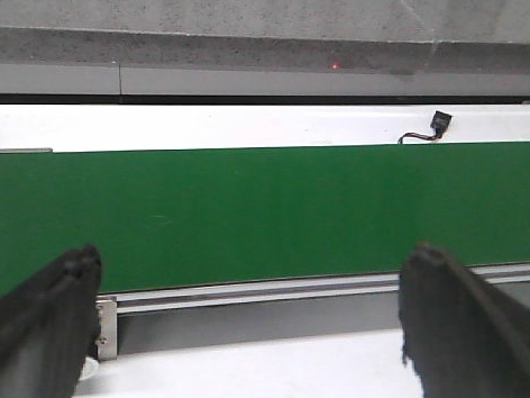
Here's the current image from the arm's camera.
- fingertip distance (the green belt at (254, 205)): 33.2 cm
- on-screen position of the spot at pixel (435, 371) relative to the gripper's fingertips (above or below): below
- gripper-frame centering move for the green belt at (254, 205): right 0.4 cm / down 12.0 cm
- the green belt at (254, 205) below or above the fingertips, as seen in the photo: above
